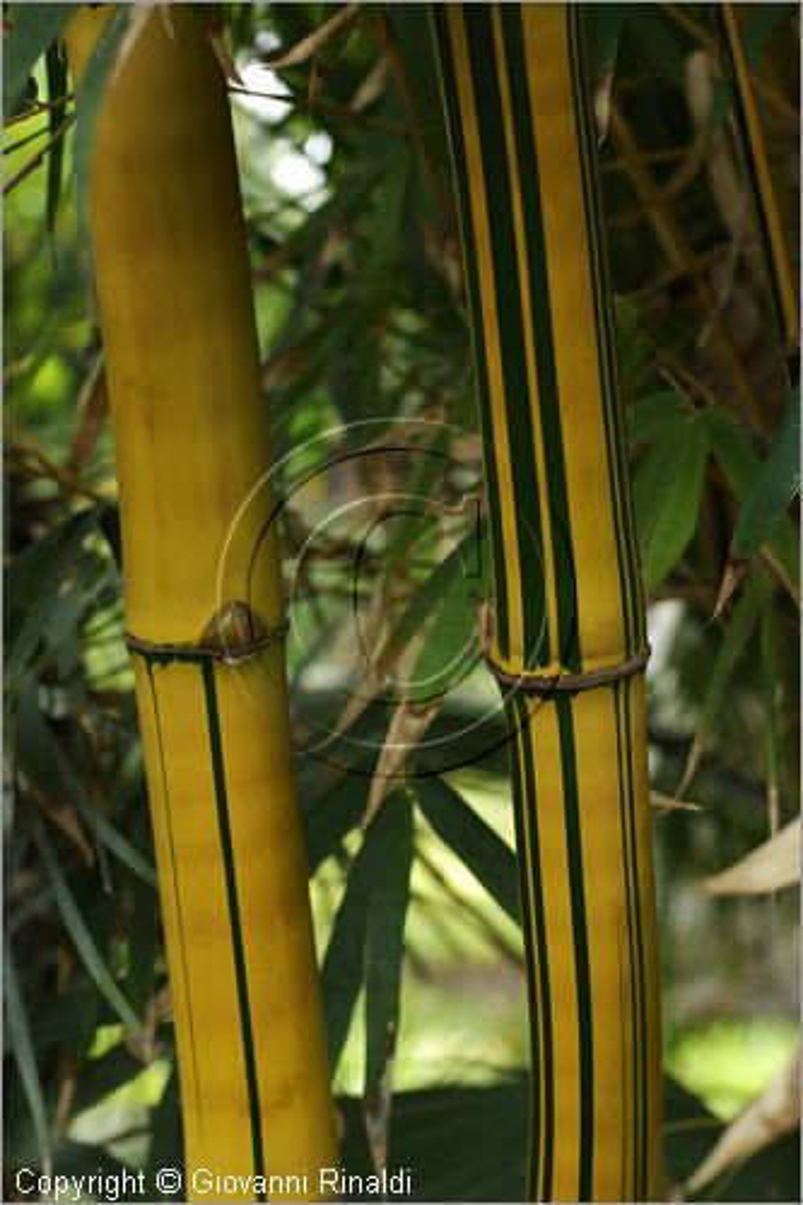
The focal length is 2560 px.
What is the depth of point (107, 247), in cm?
131.8
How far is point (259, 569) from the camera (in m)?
1.371
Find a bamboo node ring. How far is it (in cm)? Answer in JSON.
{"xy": [218, 639], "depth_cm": 135.7}
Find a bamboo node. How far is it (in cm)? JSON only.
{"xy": [572, 678], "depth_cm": 132.3}
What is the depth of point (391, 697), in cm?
148.2
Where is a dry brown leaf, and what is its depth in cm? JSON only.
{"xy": [755, 1126], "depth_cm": 115.9}
